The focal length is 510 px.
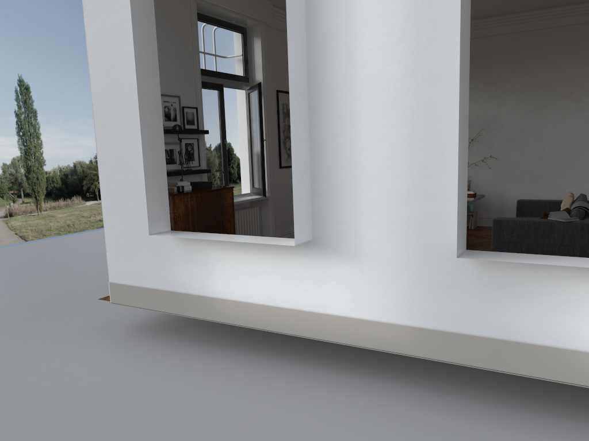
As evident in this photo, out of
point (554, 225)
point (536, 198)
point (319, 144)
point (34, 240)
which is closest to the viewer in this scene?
point (319, 144)

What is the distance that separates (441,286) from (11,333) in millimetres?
5086

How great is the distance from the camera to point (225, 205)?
6546 millimetres

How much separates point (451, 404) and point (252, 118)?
5.58 metres

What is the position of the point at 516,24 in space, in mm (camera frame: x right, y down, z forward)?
(4086, -3825, 9398)

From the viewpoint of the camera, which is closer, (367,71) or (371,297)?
(367,71)

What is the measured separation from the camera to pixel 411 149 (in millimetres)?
3818

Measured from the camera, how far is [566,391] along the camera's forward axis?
421 centimetres

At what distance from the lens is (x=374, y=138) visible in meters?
3.95

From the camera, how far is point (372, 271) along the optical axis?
4.13 metres

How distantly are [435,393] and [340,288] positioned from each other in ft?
3.86

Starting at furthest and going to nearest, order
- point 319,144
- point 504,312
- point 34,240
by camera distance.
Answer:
point 34,240
point 319,144
point 504,312

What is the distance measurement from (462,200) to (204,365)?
2926mm

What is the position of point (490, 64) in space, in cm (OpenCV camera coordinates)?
(374, -320, 975)

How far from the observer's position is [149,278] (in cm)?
546

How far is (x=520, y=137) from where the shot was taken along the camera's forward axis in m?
9.68

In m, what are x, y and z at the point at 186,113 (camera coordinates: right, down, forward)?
(-1.43, -1.55, 6.70)

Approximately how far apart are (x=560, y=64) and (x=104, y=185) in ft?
26.7

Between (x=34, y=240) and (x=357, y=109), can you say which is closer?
(x=357, y=109)

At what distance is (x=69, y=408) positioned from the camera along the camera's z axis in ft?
13.8

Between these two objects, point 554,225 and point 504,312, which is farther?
point 554,225

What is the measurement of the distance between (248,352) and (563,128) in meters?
7.42

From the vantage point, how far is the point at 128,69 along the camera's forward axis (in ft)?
16.9
